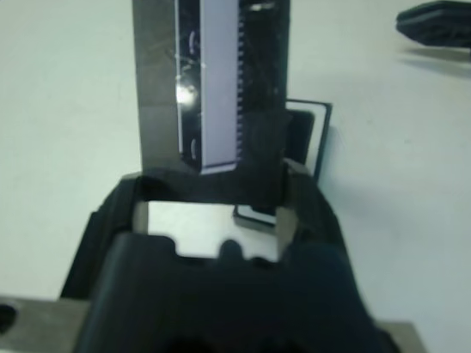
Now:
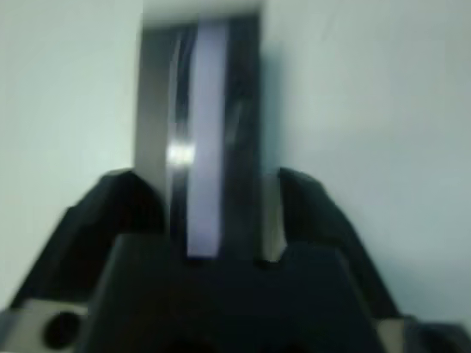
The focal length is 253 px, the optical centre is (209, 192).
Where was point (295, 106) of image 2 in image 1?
[359, 147]
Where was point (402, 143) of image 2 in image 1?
[423, 183]
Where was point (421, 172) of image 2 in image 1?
[433, 201]
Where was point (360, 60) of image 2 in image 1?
[404, 133]
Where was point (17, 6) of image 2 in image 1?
hidden
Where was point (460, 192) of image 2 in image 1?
[457, 218]
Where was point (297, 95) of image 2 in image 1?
[361, 142]
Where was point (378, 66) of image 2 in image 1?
[414, 139]
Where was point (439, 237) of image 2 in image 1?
[441, 241]
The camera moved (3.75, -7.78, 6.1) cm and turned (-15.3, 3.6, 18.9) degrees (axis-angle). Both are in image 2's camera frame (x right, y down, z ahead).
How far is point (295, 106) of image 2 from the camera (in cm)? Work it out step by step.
In image 1: (359, 147)
Lens distortion: small
Without the rotation = (359, 147) rotated by (15.3, -3.6, -18.9) degrees = (318, 27)
Disparity in y = 27 - 106 = -79 px
Pixels from centre = 27 - 192 = -165 px
Depth = (focal length * move down - pixels from centre * move ahead) / disparity = (253 * (-7.78) - (-165) * 6.1) / (-79) = (-1968.34 - (-1006.5)) / (-79) = -961.84 / (-79) = 12.2 cm
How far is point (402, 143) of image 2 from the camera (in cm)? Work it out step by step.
In image 1: (423, 183)
Lens distortion: small
Without the rotation = (423, 183) rotated by (15.3, -3.6, -18.9) degrees = (388, 46)
Disparity in y = 46 - 143 = -97 px
Pixels from centre = 46 - 192 = -146 px
Depth = (focal length * move down - pixels from centre * move ahead) / disparity = (253 * (-7.78) - (-146) * 6.1) / (-97) = (-1968.34 - (-890.6)) / (-97) = -1077.74 / (-97) = 11.1 cm
